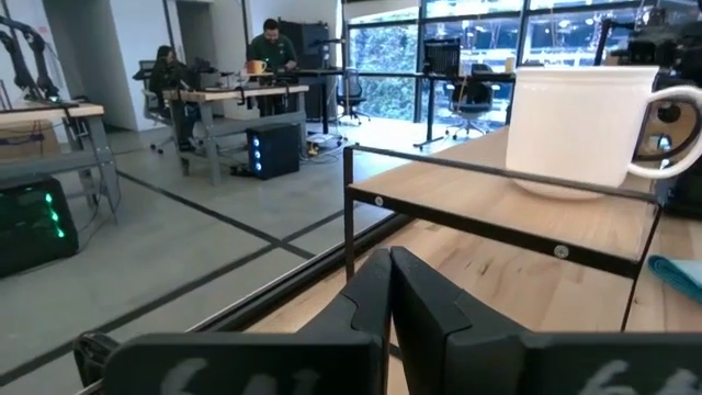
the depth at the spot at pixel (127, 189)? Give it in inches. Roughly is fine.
132 inches

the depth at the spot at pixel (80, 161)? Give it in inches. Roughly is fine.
92 inches

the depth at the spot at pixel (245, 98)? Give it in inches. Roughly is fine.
133 inches

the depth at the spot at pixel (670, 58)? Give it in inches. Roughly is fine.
19 inches

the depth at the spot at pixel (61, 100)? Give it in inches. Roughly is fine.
94 inches

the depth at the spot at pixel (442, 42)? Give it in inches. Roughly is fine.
160 inches

